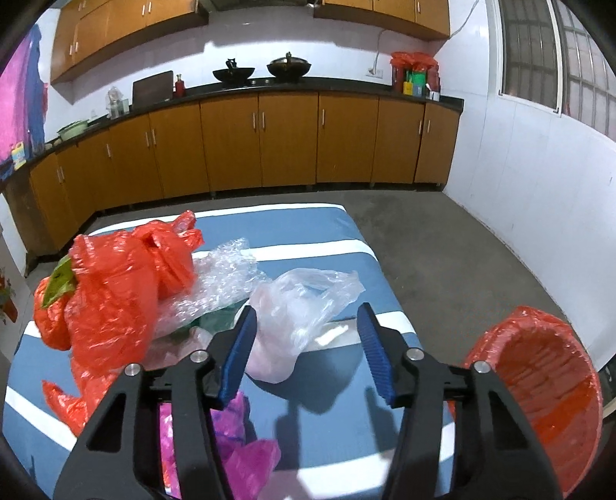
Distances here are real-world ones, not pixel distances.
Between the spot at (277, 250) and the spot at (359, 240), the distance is 120 millimetres.
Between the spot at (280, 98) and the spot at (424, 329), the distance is 1460 millimetres.
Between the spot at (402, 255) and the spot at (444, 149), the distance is 1136 millimetres.
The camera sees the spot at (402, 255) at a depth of 1121 millimetres.
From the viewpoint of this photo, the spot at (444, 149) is 1558 millimetres away.
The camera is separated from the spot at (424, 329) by 770 millimetres.
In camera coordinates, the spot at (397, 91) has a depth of 1627 millimetres.
